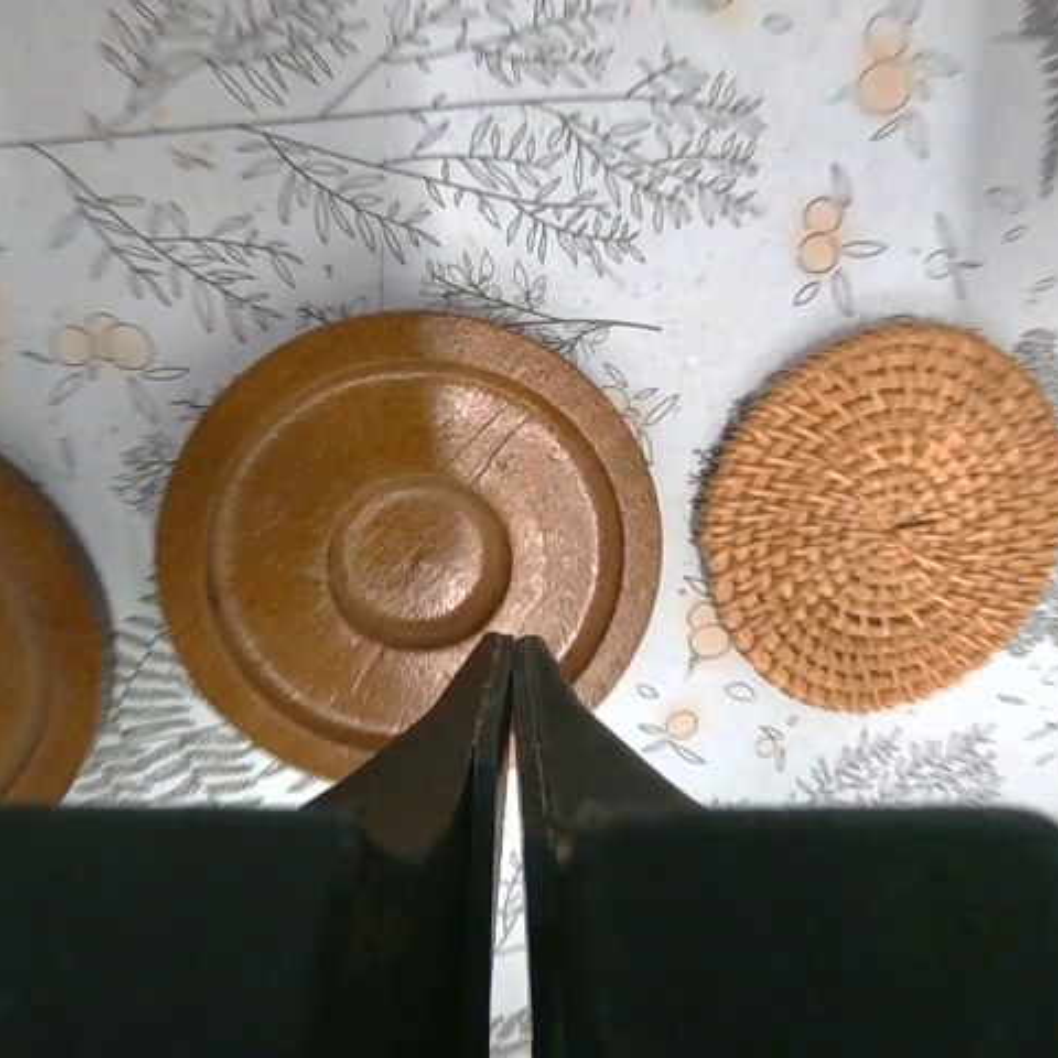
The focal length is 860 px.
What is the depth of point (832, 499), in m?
0.206
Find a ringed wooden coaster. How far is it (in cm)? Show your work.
Location: (408, 486)
Edge pixels: (163, 600), (644, 461)
Size in pixels = √((644 − 163)² + (600 − 461)²) = 501 px
True size ≈ 10.6 cm
Distance from the camera = focal length × true size / size in pixels = 860 × 10.6 / 501 = 18.2 cm
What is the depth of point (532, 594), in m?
0.196
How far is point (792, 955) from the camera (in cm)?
3.0
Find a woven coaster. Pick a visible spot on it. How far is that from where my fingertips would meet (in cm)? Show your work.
Where the fingertips would meet: at (507, 647), depth ≈ 14.9 cm
Woven coaster: at (884, 501), depth ≈ 20.8 cm
Ahead = object depth − fingertip depth = 20.8 − 14.9 = 5.9 cm
Right of the fingertips ≈ 9.0 cm
Down from the fingertips ≈ -2.8 cm
Total distance = √(ahead² + right² + down²) = √(5.9² + 9.0² + (-2.8)²) = 11.1 cm
